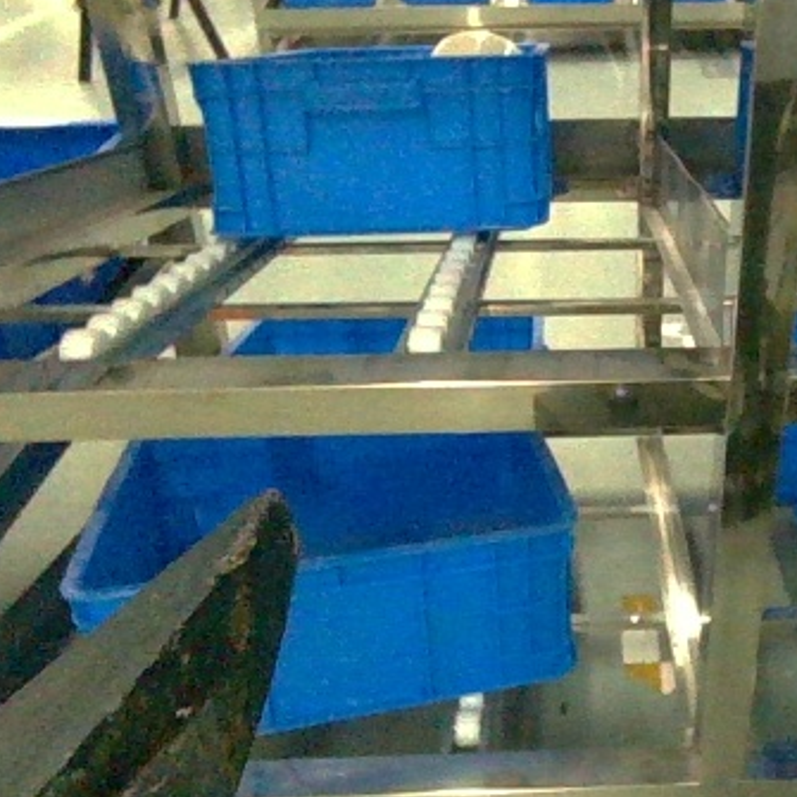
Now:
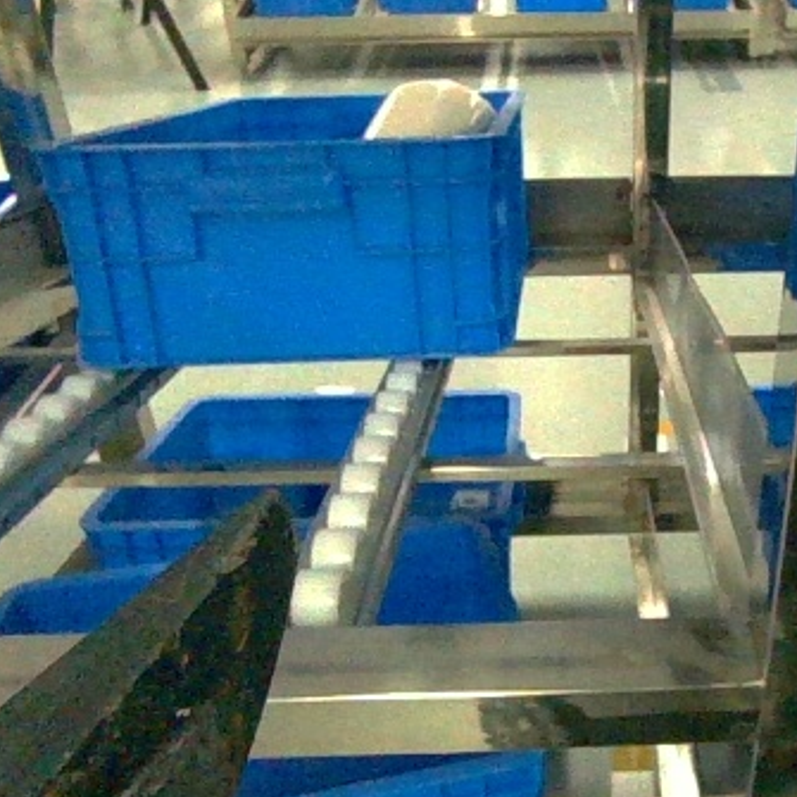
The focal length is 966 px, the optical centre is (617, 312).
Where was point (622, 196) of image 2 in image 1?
[630, 134]
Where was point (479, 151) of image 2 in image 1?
[523, 66]
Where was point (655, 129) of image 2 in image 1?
[657, 83]
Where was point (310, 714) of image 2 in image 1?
[419, 397]
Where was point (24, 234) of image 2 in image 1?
[132, 161]
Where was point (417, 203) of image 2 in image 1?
[475, 106]
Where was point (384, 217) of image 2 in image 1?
[449, 117]
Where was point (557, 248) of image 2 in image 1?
[576, 180]
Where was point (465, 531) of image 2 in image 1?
hidden
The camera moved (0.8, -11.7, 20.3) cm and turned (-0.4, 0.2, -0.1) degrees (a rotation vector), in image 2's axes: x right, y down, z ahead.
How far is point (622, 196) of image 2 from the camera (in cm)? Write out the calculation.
In image 1: (630, 134)
Lens distortion: small
Without the rotation = (630, 134) rotated by (0.4, -0.2, 0.1) degrees = (627, 127)
Disparity in y = 127 − 196 = -69 px
Pixels from centre = 127 − 312 = -185 px
Depth = (focal length × move down − pixels from centre × move ahead) / disparity = (966 × (-11.7) − (-185) × 20.3) / (-69) = (-11302.2 − (-3755.5)) / (-69) = -7546.7 / (-69) = 109.4 cm
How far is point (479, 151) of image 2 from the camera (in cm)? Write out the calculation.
In image 1: (523, 66)
Lens distortion: small
Without the rotation = (523, 66) rotated by (0.4, -0.2, 0.1) degrees = (520, 59)
Disparity in y = 59 − 151 = -92 px
Pixels from centre = 59 − 312 = -253 px
Depth = (focal length × move down − pixels from centre × move ahead) / disparity = (966 × (-11.7) − (-253) × 20.3) / (-92) = (-11302.2 − (-5135.9)) / (-92) = -6166.3 / (-92) = 67.0 cm
